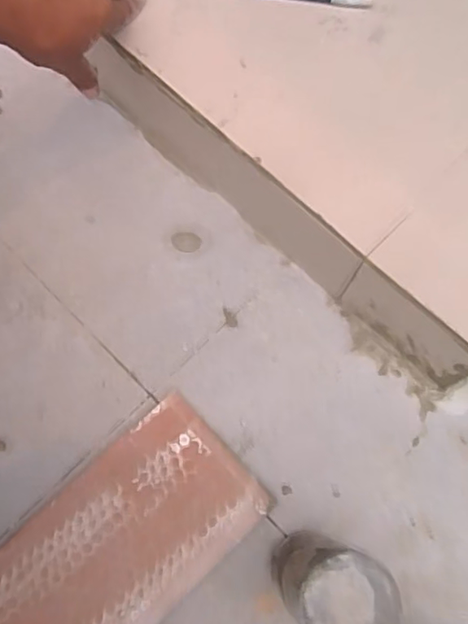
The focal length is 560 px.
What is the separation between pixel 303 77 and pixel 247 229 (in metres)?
0.14

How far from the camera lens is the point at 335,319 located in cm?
52.9

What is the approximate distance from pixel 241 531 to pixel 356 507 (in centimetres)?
10.1

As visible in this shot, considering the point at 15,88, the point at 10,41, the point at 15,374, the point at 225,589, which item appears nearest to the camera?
the point at 10,41

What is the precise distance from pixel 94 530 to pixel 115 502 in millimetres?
28

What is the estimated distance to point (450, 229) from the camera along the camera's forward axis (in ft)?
1.50

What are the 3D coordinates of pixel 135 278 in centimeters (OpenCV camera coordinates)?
(-9.6, -3.2, 54.0)

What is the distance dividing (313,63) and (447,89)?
11.7cm

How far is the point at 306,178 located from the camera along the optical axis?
1.527 feet

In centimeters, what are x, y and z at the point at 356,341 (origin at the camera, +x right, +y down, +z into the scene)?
(11.3, 2.7, 52.2)

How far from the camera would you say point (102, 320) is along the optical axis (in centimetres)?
52.6

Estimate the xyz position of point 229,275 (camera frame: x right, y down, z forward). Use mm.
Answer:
(-4, -35, 544)

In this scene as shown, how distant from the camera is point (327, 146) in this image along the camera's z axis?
0.47 m

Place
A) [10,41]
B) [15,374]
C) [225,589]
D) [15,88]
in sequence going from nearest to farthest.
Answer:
1. [10,41]
2. [225,589]
3. [15,374]
4. [15,88]

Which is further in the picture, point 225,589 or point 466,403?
point 466,403

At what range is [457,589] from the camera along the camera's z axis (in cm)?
45.6

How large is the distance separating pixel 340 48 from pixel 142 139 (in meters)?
0.21

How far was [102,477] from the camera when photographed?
18.49 inches

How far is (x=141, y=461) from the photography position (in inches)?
18.69

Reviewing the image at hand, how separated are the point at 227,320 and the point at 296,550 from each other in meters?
0.21

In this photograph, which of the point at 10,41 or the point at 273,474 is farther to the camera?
the point at 273,474

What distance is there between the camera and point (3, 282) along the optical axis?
0.54m

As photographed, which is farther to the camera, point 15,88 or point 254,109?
point 15,88
